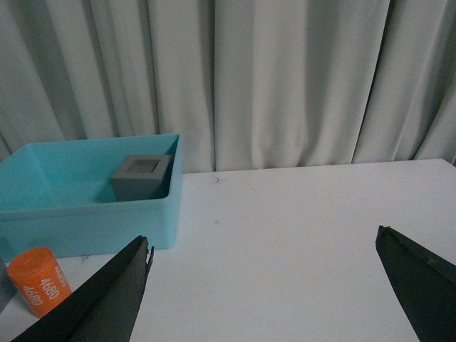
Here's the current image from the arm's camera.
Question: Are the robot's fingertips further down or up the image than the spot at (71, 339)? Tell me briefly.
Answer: In the image, the robot's fingertips appear further up.

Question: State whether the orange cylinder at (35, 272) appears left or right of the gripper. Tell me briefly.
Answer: Left, no doubt.

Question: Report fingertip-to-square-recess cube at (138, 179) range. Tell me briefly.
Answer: It's 41.2 cm.

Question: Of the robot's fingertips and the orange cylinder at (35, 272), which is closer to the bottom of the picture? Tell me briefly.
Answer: The orange cylinder at (35, 272) is closer to the bottom edge than the robot's fingertips.

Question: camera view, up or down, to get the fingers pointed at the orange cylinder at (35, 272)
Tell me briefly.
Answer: Go down.

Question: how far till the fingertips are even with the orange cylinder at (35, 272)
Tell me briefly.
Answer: 14.4 cm.

